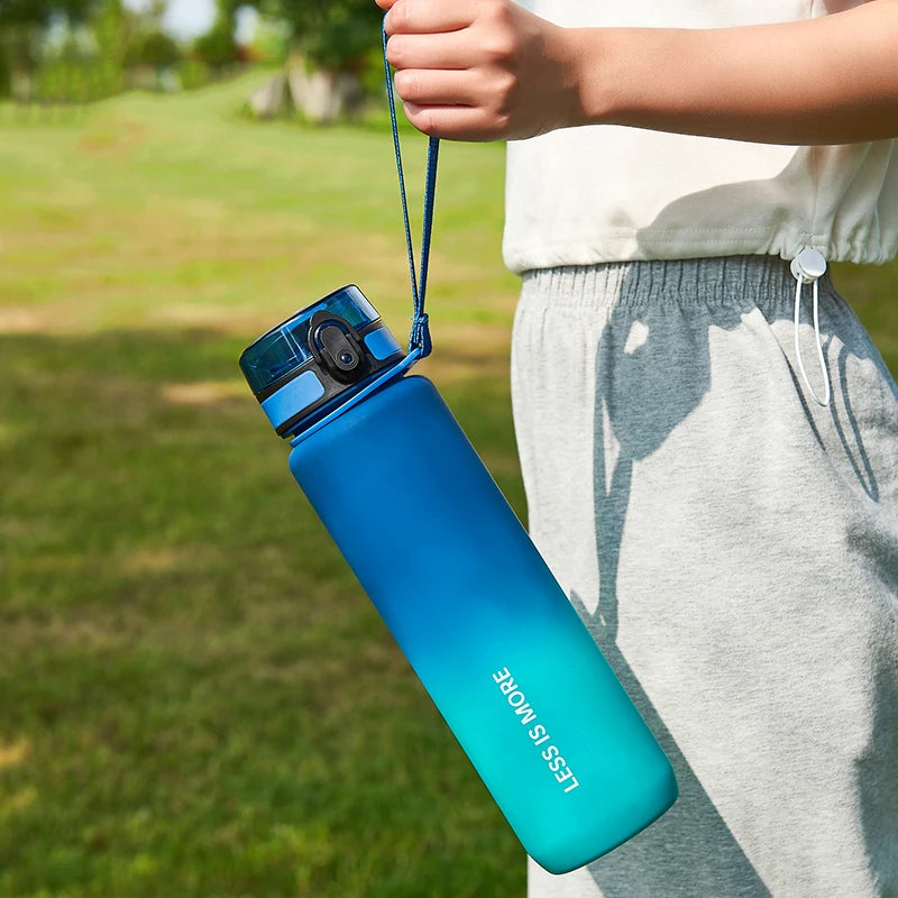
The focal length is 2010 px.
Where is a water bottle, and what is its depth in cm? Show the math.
Location: (460, 583)
Edges: (294, 318), (617, 843)
Apparent size = √((617 - 294)² + (843 - 318)²) = 616 px
True size ≈ 26.5 cm
Depth = focal length × true size / apparent size = 2010 × 26.5 / 616 = 86.5 cm
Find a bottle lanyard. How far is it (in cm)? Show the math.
Location: (430, 196)
Edges: (385, 28), (425, 356)
Apparent size = √((425 - 385)² + (356 - 28)²) = 330 px
True size ≈ 14.6 cm
Depth = focal length × true size / apparent size = 2010 × 14.6 / 330 = 88.9 cm
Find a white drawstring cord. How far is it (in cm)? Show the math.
Location: (812, 276)
Edges: (805, 249), (821, 404)
Apparent size = √((821 - 805)² + (404 - 249)²) = 156 px
True size ≈ 7.1 cm
Depth = focal length × true size / apparent size = 2010 × 7.1 / 156 = 91.5 cm
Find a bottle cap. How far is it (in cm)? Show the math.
Location: (318, 359)
Edges: (258, 400), (379, 317)
Apparent size = √((379 - 258)² + (400 - 317)²) = 147 px
True size ≈ 6.3 cm
Depth = focal length × true size / apparent size = 2010 × 6.3 / 147 = 86.1 cm
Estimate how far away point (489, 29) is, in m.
0.77
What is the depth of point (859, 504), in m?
0.91
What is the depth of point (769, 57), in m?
0.82
